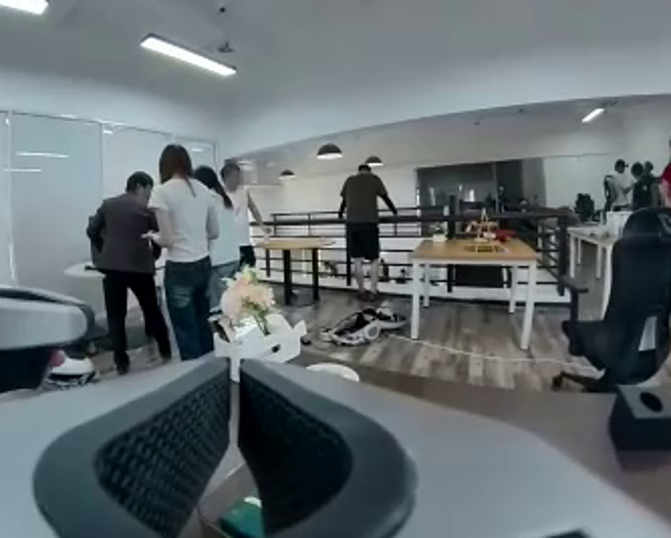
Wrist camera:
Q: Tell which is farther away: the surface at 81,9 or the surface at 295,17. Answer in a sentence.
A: Of the surface at 81,9 and the surface at 295,17, the more remote from the camera is the surface at 295,17.
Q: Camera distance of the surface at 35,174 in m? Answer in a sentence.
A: In this image, the depth of the surface at 35,174 is roughly 2.01 meters.
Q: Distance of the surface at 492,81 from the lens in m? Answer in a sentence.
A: By my estimate, the surface at 492,81 is 3.06 meters from the camera.
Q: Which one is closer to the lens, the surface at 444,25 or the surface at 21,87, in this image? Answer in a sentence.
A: The nearer to the camera, of the surface at 444,25 and the surface at 21,87, is the surface at 21,87.
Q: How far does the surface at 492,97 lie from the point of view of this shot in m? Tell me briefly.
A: The surface at 492,97 sits 3.11 meters from the camera.
